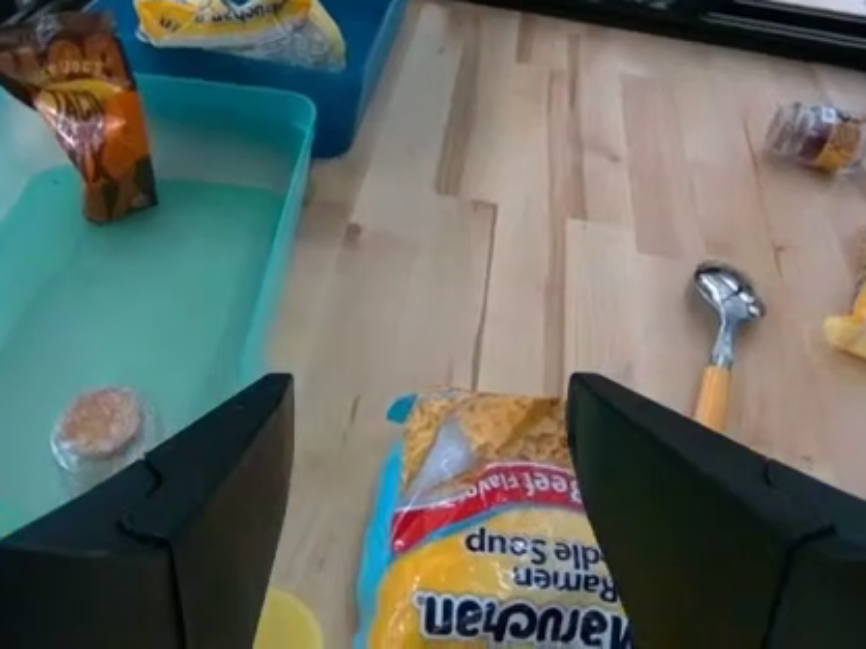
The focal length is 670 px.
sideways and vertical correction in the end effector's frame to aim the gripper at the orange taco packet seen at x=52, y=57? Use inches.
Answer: left by 6.7, up by 1.9
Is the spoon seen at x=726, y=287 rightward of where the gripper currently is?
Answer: yes
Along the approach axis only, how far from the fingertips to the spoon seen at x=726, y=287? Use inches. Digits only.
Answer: 10.2
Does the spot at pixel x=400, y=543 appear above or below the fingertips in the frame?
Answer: below
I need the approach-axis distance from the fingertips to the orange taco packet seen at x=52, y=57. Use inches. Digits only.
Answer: 9.9
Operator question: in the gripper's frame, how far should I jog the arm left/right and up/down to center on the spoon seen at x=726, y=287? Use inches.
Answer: right by 7.4, down by 3.0
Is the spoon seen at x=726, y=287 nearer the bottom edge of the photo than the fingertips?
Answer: no
